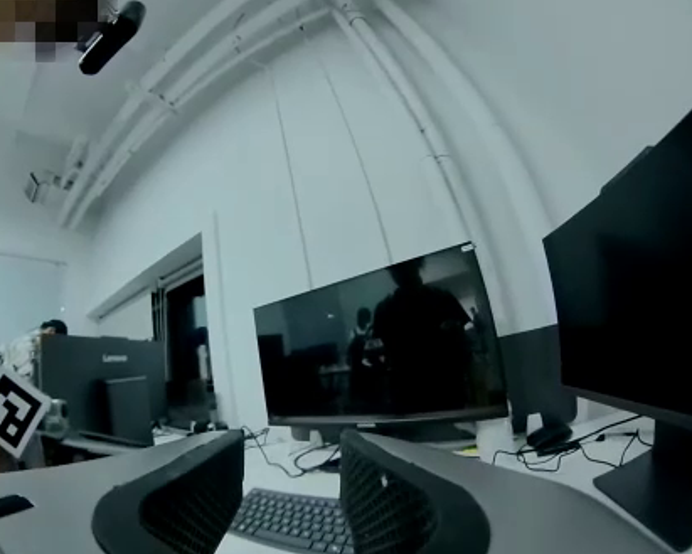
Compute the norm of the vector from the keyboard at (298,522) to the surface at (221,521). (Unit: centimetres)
38.4
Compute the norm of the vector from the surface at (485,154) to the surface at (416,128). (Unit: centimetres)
24.0
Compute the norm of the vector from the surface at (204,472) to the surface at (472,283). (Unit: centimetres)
56.7
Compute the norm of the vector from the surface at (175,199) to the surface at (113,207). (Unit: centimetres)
141.6
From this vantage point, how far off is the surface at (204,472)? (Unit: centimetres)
6.3
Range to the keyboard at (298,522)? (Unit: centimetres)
30.4
